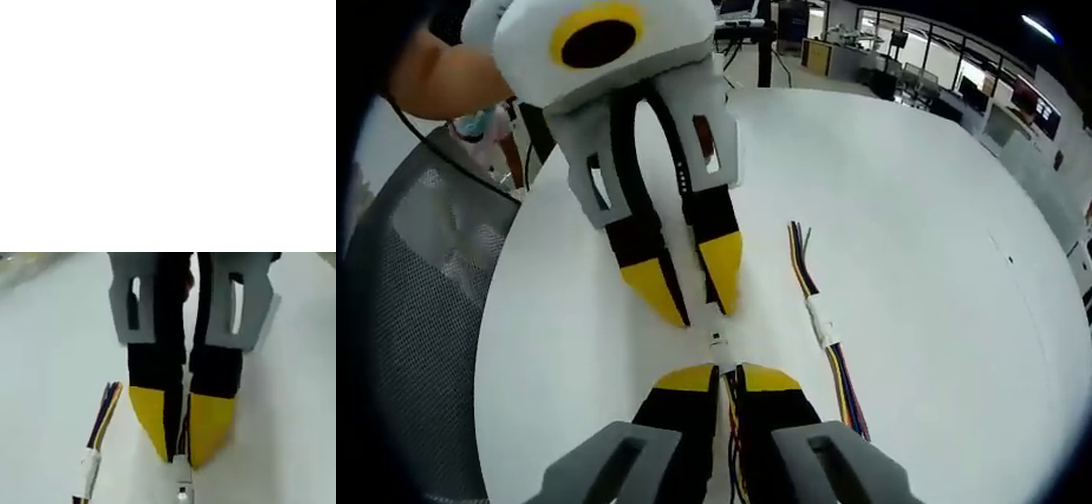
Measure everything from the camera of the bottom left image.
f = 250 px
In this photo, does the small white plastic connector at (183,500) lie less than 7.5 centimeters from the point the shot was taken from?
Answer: No
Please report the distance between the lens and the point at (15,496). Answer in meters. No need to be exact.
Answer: 0.15
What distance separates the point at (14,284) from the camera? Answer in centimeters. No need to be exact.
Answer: 54
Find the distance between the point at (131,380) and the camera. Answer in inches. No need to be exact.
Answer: 5
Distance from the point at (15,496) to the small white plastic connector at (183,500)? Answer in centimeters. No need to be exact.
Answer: 13
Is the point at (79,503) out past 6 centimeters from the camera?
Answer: Yes
